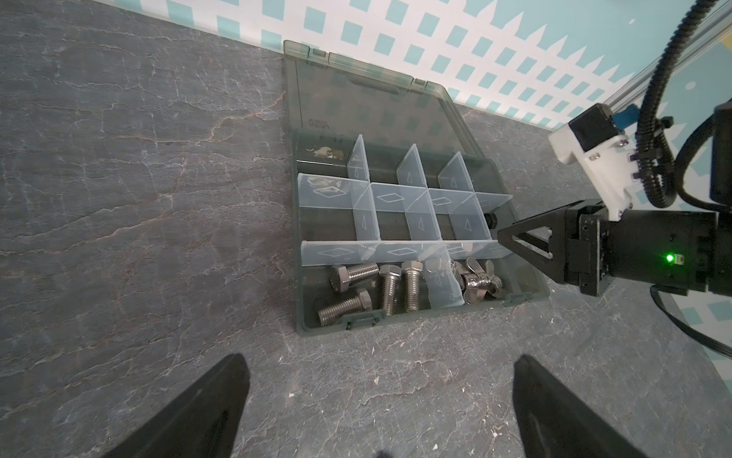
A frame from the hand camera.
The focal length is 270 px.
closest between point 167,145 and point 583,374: point 167,145
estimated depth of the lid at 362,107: 42 cm
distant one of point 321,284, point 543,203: point 543,203
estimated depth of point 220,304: 24 cm
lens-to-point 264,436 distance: 21 cm
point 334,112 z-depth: 39 cm
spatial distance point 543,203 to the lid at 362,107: 37 cm
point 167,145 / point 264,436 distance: 27 cm
